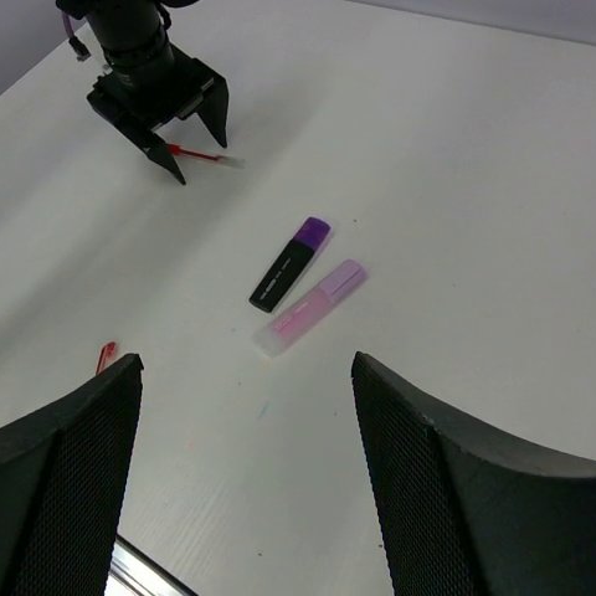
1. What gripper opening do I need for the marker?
2.6cm.
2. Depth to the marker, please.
41.9cm.
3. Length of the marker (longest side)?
11.5cm.
